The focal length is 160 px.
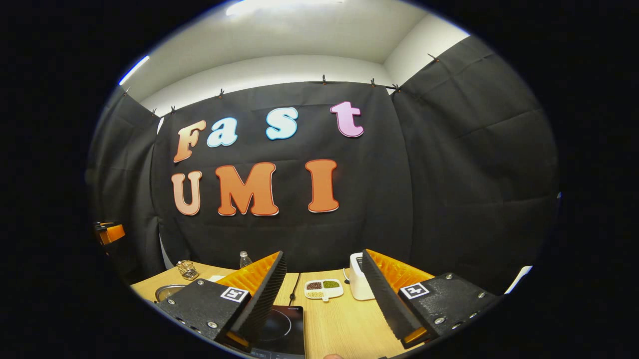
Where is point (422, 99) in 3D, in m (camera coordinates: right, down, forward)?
(0.685, -0.633, 0.755)

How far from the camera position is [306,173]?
33.84 inches

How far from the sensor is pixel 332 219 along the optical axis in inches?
33.04

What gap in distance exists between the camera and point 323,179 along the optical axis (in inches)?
33.75

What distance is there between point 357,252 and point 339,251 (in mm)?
111

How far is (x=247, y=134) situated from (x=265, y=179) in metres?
0.35

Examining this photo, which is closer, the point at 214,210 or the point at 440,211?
the point at 440,211

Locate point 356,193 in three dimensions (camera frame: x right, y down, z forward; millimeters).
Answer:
(202, 64, 869)

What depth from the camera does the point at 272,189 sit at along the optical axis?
82.8 centimetres

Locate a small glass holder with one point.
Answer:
[187,269]

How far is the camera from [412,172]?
2.973 ft

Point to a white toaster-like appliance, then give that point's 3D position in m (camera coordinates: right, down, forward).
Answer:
(358, 282), at (0.129, 0.376, 0.422)

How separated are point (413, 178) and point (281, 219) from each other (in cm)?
84.6

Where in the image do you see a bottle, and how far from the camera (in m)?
[244, 260], 0.541 m

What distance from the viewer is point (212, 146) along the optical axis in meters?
0.82

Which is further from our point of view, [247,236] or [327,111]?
[327,111]

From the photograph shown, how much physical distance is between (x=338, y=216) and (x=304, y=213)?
181 millimetres

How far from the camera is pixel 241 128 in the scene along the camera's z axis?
0.86m

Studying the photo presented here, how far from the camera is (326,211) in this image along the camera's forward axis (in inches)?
33.04

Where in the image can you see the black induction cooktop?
(281, 325)

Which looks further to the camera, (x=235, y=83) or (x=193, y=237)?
(x=235, y=83)
